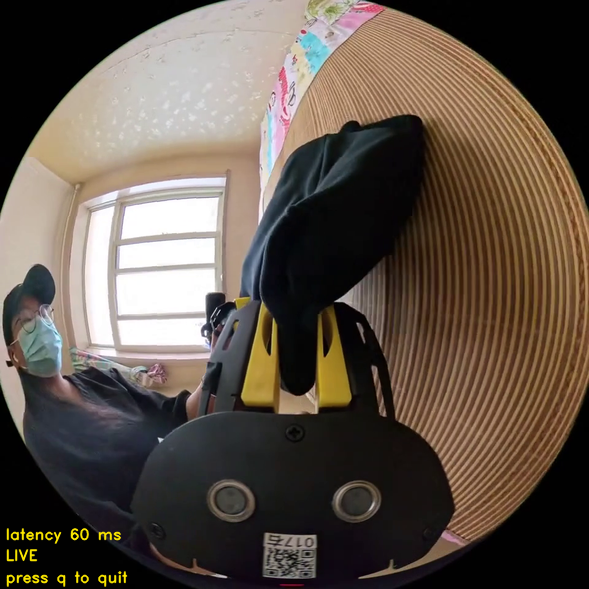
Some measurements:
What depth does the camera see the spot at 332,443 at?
4.1 cm
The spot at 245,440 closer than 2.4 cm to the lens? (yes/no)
no
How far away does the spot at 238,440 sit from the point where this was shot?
4.1 cm
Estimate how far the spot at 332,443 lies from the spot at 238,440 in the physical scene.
2.9 cm
